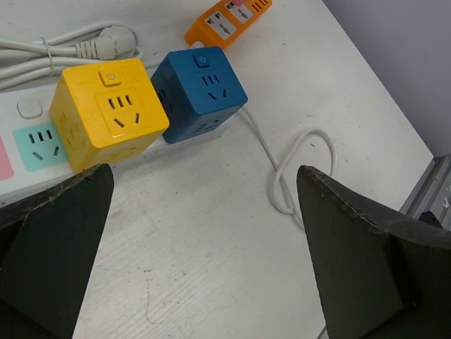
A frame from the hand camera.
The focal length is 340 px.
Prompt: Would a gripper entering from the left border of the photo reach the yellow cube at (x=110, y=114) sooner than one entering from the right border?
Response: yes

Prompt: Going to the yellow cube at (x=110, y=114) and then back again, does the gripper move leftward first, in the camera's view?
Response: yes

